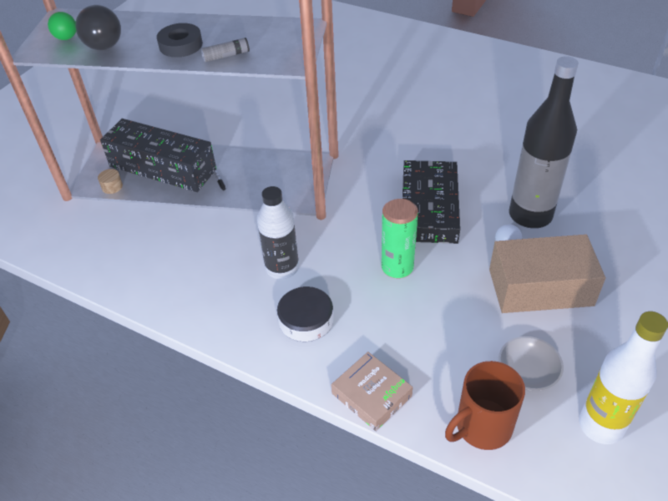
camera depth of the bowl seen at x=533, y=361 (m): 1.003
the bottle seen at x=545, y=152 depth estimate (m): 1.064
closest between the can seen at x=398, y=237 and the spot at pixel x=143, y=190: can seen at x=398, y=237
the bowl seen at x=533, y=361 → the box seen at x=545, y=273 length (m): 0.132
